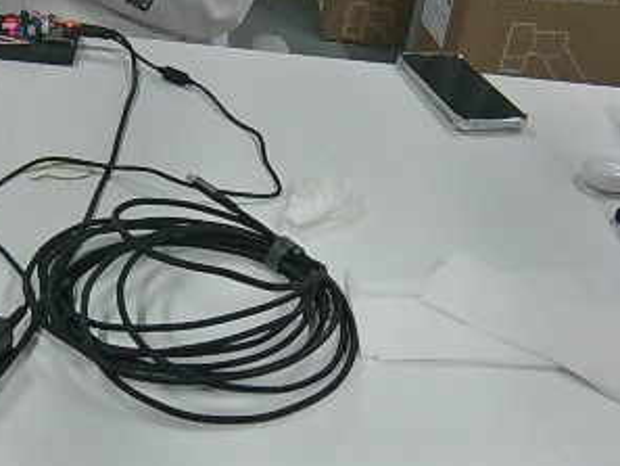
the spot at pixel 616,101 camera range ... 1092 mm
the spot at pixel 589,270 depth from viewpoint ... 798 mm
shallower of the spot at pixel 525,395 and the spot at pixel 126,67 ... The spot at pixel 525,395
